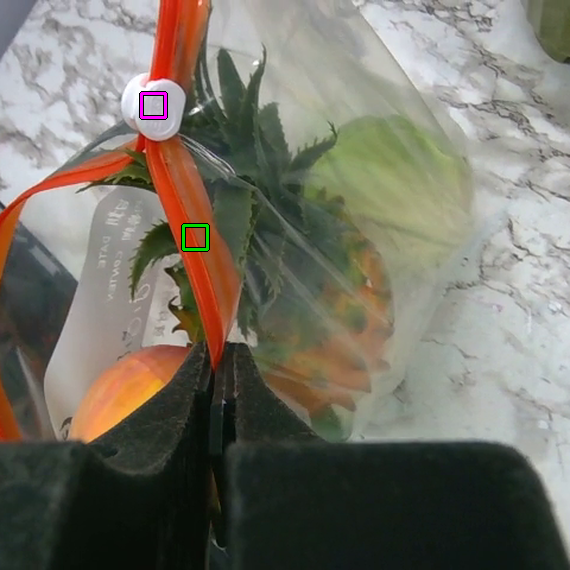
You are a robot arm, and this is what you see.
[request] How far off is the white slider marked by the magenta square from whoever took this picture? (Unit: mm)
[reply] 130 millimeters
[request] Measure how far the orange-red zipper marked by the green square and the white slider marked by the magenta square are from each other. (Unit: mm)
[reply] 35 millimeters
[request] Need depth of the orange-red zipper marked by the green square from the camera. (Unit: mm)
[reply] 129 millimeters
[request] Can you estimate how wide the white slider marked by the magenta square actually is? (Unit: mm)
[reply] 16 millimeters
